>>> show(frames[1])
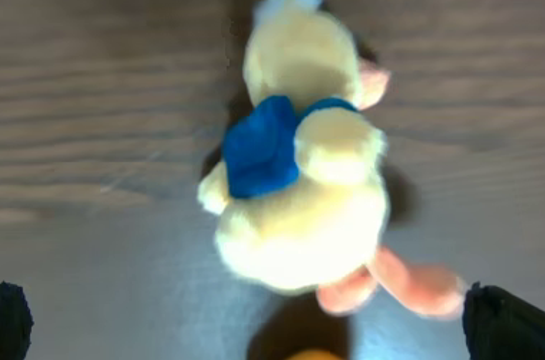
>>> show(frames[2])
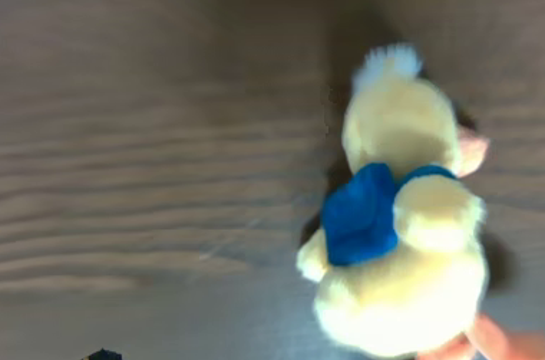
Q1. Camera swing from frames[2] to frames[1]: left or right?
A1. Right

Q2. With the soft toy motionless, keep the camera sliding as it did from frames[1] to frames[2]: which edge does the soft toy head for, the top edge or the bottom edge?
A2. The bottom edge

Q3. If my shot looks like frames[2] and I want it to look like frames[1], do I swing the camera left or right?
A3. Right

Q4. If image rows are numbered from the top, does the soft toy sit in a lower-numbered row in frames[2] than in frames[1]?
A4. No

